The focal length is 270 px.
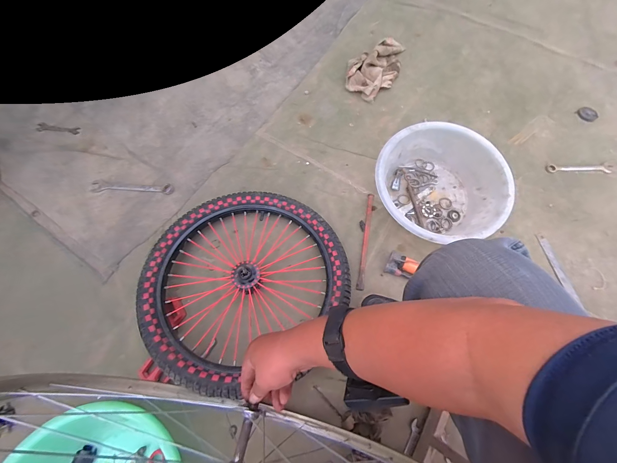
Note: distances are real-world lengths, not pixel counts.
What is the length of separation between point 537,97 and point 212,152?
3.532 ft

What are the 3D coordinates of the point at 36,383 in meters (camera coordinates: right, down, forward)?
(-0.352, 0.197, 0.350)

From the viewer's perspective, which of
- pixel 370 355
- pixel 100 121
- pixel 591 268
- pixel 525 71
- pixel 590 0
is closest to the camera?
pixel 370 355

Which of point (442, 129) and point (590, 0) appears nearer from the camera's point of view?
point (442, 129)

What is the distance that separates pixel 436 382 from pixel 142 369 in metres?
0.666

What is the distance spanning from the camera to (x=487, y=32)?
100.1 cm

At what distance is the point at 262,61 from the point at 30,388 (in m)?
1.018

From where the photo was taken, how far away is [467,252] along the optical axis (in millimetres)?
268

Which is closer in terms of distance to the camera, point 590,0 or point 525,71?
point 525,71

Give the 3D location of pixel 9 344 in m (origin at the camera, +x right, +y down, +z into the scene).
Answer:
(-0.763, 0.289, 0.689)

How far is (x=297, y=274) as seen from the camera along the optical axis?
2.359ft

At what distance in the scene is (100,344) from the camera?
659 millimetres

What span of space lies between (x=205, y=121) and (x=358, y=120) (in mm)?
490

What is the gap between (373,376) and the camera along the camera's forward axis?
0.249 m

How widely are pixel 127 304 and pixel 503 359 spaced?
785 mm

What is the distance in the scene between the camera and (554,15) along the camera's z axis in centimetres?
102.3

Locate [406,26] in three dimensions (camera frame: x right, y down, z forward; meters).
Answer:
(0.361, -0.758, 0.998)

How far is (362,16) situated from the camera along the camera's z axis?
1.021m

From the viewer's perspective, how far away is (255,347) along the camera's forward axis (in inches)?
14.07

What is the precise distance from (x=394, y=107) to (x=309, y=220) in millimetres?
505

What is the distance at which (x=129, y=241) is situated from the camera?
0.726 metres

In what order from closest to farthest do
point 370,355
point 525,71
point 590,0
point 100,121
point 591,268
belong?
point 370,355, point 591,268, point 100,121, point 525,71, point 590,0

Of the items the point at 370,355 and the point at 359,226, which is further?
the point at 359,226
